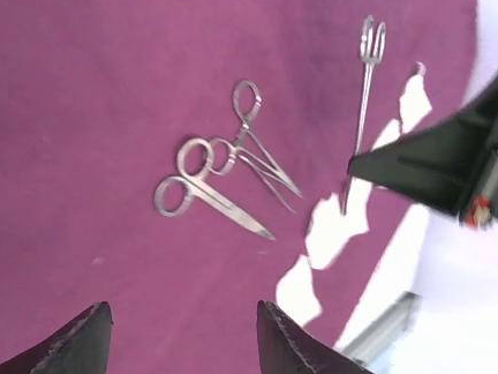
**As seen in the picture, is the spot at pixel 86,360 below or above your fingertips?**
below

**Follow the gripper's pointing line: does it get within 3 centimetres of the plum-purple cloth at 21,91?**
no

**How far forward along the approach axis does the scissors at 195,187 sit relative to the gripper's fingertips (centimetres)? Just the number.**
13.6

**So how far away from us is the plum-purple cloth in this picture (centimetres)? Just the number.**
19.7

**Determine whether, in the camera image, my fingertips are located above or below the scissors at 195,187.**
below

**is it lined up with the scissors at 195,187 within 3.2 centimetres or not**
no

